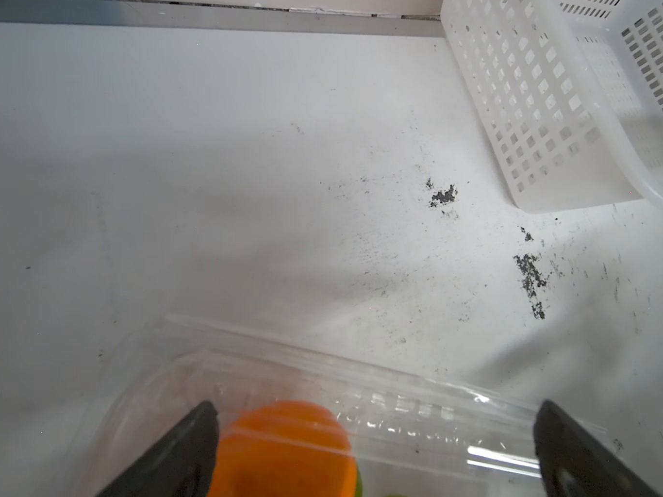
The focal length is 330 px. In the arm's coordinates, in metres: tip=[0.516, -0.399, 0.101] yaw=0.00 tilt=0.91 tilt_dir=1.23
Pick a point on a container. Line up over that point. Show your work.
Container: at (441, 441)
Where the gripper would land: (308, 394)
Offset right in the picture ≈ 0.080 m
Offset up in the picture ≈ -0.025 m
Picture right, in the arm's axes = (cos(yaw), sin(yaw)) = (cos(0.00), sin(0.00)) = (1.000, 0.000)
Picture up, in the arm's axes = (-sin(yaw), cos(yaw)) = (0.000, 1.000)
Move = offset right · picture right + offset up · picture up = 0.080 · (1.000, 0.000) + (-0.025) · (0.000, 1.000) = (0.080, -0.025) m
Target = tip + move = (0.516, -0.399) + (0.080, -0.025) = (0.596, -0.424) m
Distance to move = √(0.080² + (-0.025)²) = 0.084 m
Lined up before moving (within 0.02 m)? 0.084 ≥ 0.02, so no
